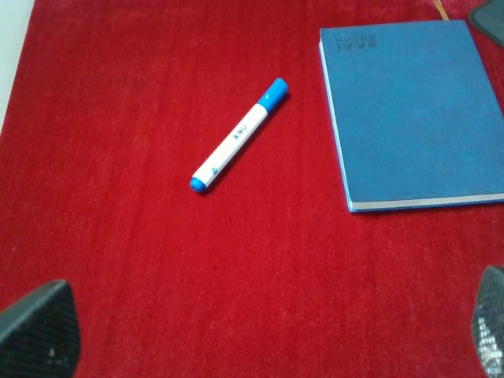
If the wrist turned the camera away from the blue notebook, would it be turning left or right?
left

Would nudging the camera leftward bring the blue notebook closer to the middle of the view?
no

